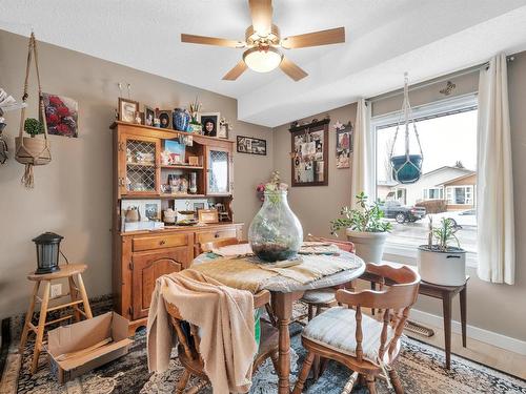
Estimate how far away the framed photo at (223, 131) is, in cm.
324.2
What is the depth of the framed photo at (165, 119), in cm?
275.4
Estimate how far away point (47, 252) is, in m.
1.947
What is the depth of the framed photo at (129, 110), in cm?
248.4
